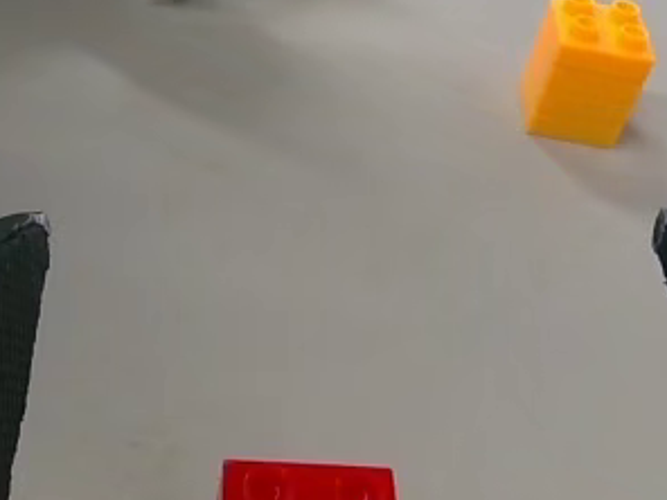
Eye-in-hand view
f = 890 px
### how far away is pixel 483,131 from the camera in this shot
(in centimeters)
30.3 centimeters

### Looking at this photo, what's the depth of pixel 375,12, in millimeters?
345 millimeters

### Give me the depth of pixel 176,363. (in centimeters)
21.6 centimeters

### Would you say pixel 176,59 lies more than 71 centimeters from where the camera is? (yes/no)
no

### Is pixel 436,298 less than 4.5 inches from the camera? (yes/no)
no

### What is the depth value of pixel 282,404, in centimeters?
21.4 centimeters

